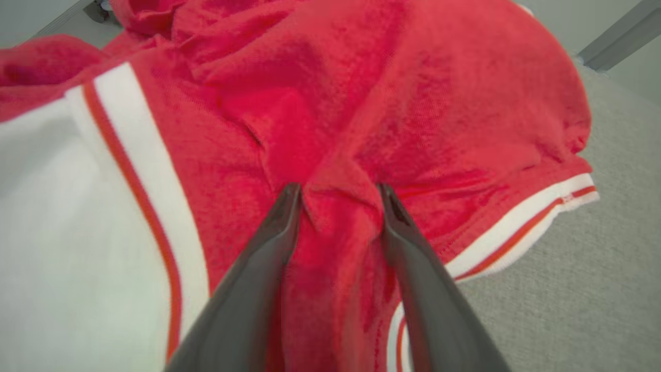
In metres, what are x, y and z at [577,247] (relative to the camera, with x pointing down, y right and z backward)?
(0.040, 0.139, -0.135)

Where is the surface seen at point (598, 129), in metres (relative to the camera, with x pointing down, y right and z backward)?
(-0.034, 0.200, -0.178)

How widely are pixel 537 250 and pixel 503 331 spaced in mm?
48

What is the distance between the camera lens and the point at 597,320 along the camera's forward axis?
12.1 cm

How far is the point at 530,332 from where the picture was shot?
0.379 feet

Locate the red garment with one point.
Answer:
[413,104]

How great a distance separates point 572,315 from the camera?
12.1 cm

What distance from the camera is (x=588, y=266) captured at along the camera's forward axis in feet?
0.43

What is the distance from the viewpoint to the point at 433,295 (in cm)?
6.3

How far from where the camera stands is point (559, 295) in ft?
0.41

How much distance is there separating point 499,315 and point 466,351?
8.6 cm

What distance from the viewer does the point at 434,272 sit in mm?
68

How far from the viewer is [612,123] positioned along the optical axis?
0.19 metres

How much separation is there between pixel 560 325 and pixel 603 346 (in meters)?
0.03
